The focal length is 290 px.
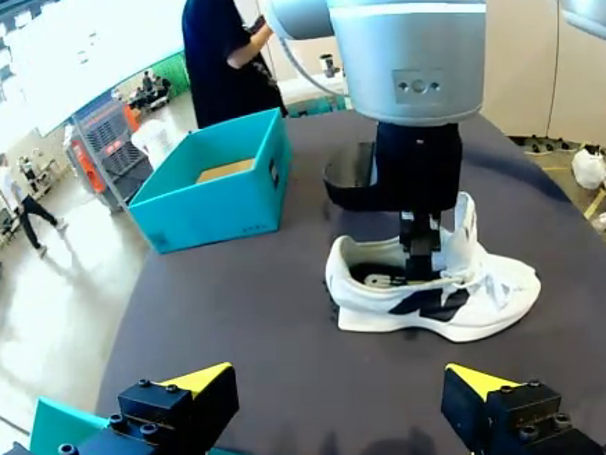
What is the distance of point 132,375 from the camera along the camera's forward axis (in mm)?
392

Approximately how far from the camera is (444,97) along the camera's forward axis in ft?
0.464

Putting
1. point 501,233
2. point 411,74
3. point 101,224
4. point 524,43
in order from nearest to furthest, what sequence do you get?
1. point 411,74
2. point 501,233
3. point 524,43
4. point 101,224

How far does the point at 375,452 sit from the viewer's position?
0.242 meters

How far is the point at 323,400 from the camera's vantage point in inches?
12.10

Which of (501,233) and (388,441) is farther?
(501,233)

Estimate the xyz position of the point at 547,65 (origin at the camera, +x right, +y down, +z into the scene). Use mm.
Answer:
(1877, -1410, 1479)

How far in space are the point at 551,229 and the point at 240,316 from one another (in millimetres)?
575

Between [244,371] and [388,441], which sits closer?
[388,441]

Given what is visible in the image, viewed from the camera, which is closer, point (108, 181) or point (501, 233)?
point (501, 233)

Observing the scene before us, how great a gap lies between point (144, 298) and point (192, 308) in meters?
0.140

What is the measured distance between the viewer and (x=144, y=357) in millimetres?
417

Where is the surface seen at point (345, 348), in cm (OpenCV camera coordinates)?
(5.3, 15.7, 35.4)

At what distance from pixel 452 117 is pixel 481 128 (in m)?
0.795

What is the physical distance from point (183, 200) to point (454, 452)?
22.68 inches

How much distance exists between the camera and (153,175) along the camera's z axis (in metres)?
0.637

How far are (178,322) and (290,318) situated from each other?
0.680 feet

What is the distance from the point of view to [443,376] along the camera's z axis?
28.7cm

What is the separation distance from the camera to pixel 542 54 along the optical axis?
1431mm

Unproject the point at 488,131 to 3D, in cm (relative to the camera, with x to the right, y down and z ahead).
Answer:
(55.0, -31.2, 73.0)

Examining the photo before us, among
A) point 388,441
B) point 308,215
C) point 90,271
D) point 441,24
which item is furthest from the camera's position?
point 90,271

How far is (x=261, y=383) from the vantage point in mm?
343

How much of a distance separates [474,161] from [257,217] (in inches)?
20.57
